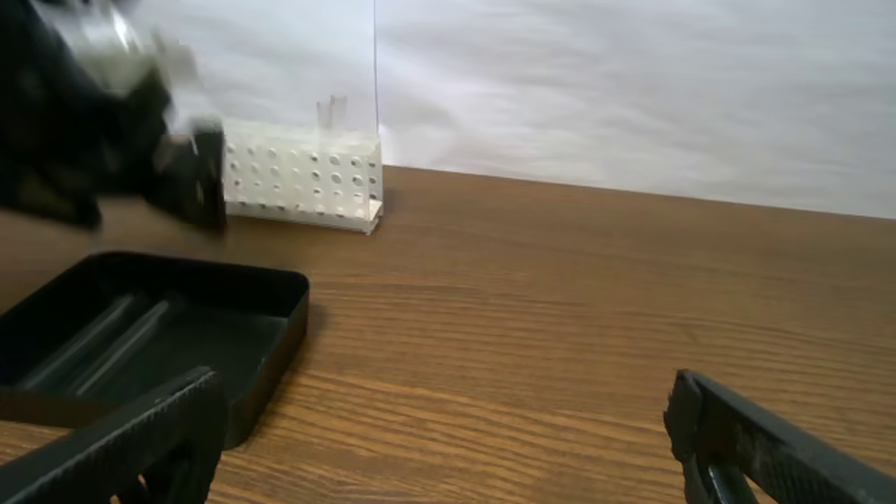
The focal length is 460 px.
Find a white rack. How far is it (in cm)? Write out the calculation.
Location: (303, 174)
Endpoints: (298, 222), (307, 130)
Span in the image = √((307 - 298)² + (222 - 130)²) = 92 px
Real span ≈ 9.9 cm
Distance = focal length × real span / span in the image = 460 × 9.9 / 92 = 49.5 cm
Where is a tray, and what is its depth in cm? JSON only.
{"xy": [142, 315], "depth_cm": 36.6}
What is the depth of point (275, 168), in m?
0.475
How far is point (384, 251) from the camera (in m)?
0.469
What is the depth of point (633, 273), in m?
0.455
